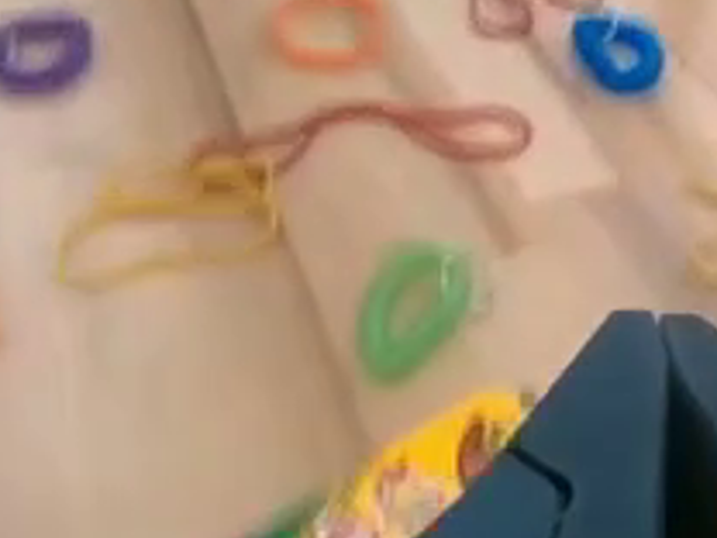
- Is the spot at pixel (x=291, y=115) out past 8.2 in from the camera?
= Yep.
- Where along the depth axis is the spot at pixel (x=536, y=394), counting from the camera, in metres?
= 0.364
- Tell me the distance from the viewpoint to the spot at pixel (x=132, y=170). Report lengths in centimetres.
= 45.3
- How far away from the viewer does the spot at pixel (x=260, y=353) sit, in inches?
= 15.0
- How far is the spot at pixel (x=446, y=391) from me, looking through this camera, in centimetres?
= 36.7
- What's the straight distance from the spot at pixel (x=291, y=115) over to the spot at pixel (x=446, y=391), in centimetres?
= 16.3
